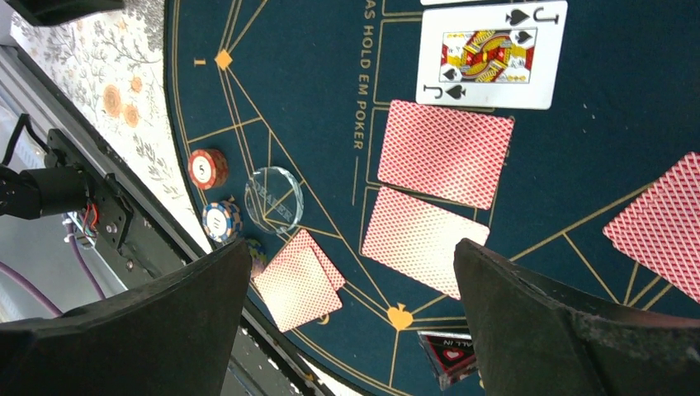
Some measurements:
> What lateral offset do the fingertips have to make up to be aligned with the red card near <446, 143>?
Right by 0.067 metres.
> I need to line up with the top card near <489, 44>. How far sideways?
Right by 0.090 metres.
> How far must you still advance to be level with the red card near <446, 143>?
0.115 metres.
> How far forward along the approach axis does the top card near <489, 44> sit relative to the gripper's fingertips?
0.146 metres.
